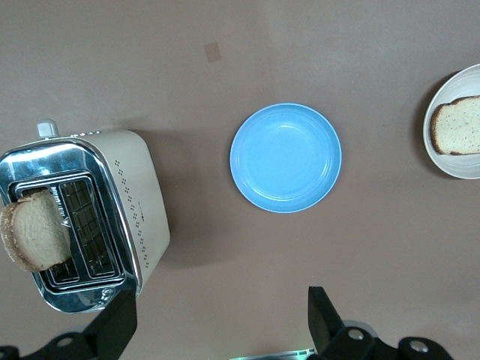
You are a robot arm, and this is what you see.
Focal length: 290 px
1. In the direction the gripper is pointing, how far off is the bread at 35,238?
Roughly 7.9 in.
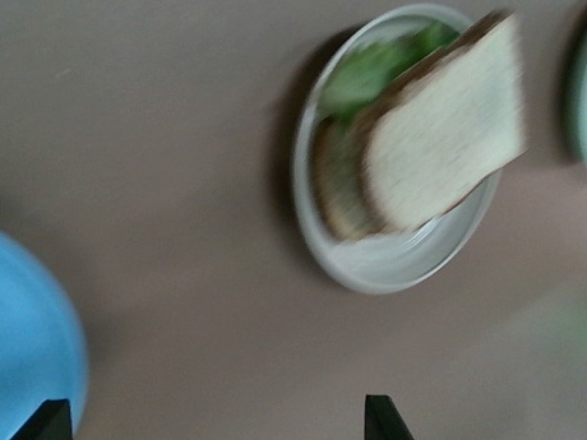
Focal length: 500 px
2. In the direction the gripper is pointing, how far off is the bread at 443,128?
Roughly 6.4 in.
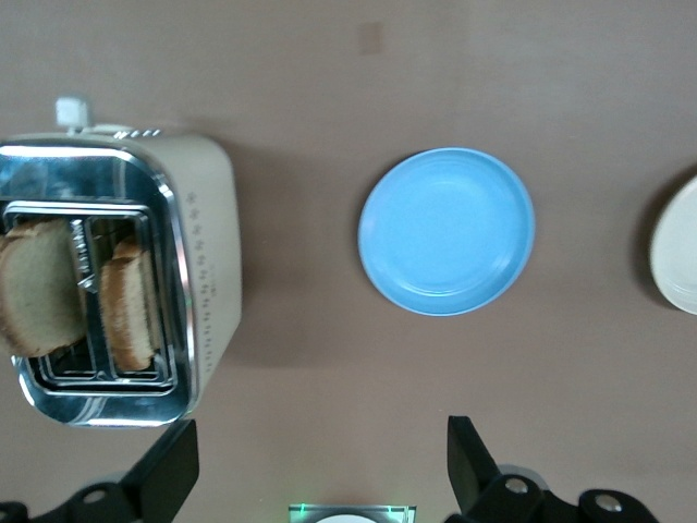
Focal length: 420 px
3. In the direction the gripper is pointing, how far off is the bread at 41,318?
Roughly 6.1 in.
